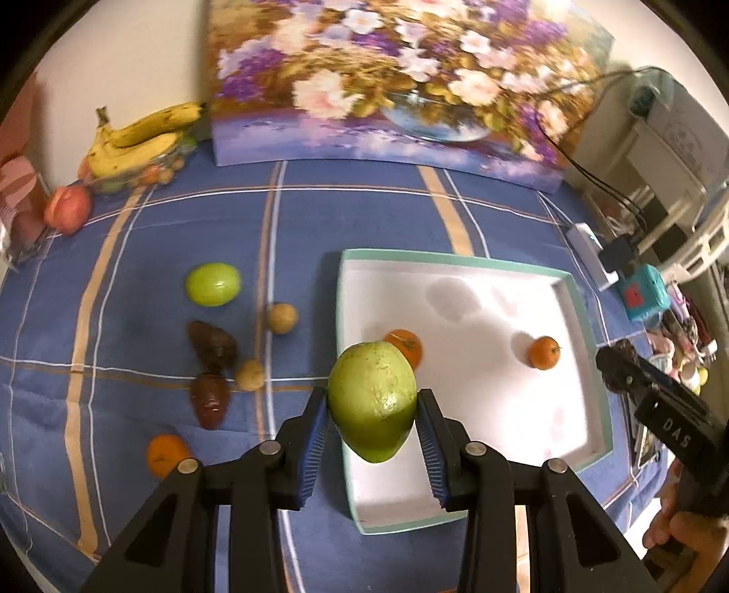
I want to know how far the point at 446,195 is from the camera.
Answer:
Close to 13.3 inches.
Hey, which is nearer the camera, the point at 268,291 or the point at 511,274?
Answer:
The nearer one is the point at 268,291.
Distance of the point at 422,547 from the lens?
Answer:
Its depth is about 6.7 inches.
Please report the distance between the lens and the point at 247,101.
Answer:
The camera is 9.6 inches from the point at 247,101.
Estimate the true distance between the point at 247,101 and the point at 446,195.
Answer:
I'd say 11.5 inches.
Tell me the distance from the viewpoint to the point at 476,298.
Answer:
Somewhere near 10.9 inches.
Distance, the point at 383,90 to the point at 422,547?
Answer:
About 19.1 inches apart.
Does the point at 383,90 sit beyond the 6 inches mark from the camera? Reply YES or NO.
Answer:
YES
